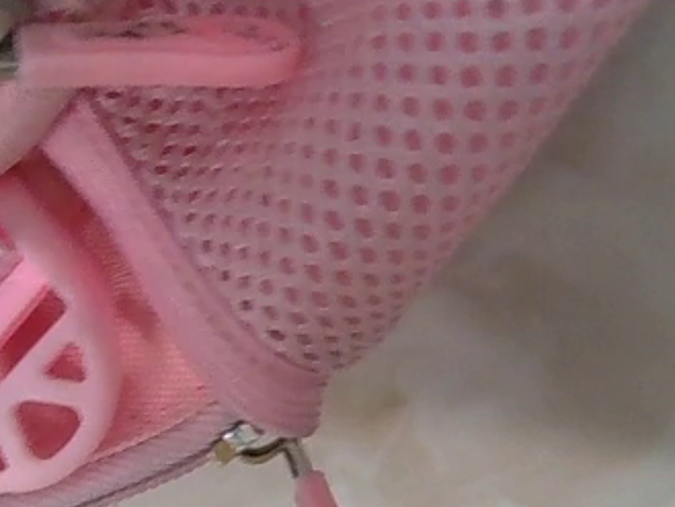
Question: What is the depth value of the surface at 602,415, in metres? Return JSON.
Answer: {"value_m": 0.132}

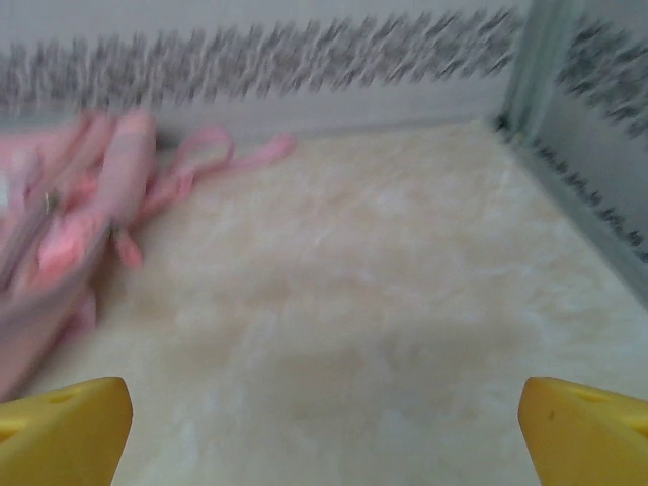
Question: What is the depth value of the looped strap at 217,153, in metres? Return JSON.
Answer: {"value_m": 0.424}

